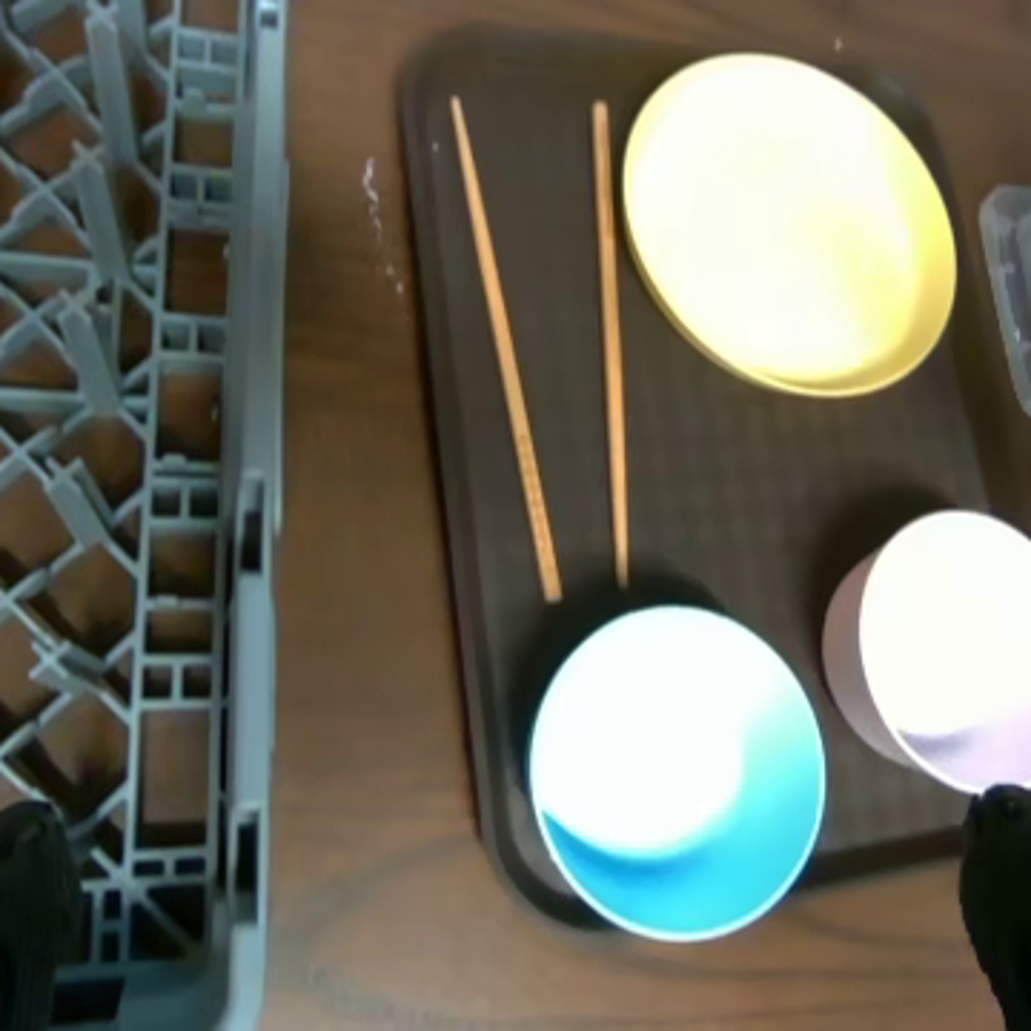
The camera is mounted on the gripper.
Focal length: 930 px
Prompt: Would you mind estimating how wide the yellow plate is, in m? Roughly is fine. Just the number.
Response: 0.18

Prompt: Depth of the shallow black tray at pixel (777,482) from the viewer, in m? Roughly is fine. Just the number.
Response: 0.44

